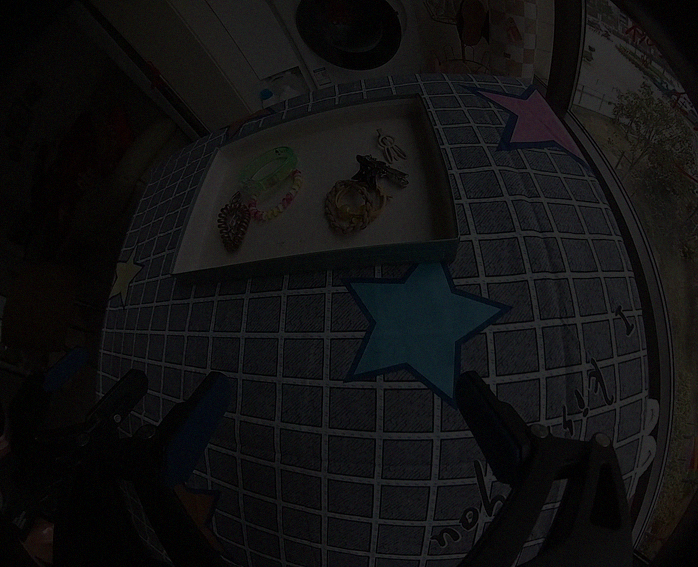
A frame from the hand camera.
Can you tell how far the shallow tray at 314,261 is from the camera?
21.6 cm
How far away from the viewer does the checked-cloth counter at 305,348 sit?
21.8 cm
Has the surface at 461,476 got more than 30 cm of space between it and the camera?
no
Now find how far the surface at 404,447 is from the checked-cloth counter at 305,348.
11.2 cm
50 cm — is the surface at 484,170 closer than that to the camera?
yes
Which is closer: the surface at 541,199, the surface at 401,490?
the surface at 401,490
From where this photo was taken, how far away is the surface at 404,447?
17.1 cm
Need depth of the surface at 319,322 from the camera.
22.2 cm
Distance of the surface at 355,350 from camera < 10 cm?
no
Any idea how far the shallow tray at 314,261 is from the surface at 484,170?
19.0 cm
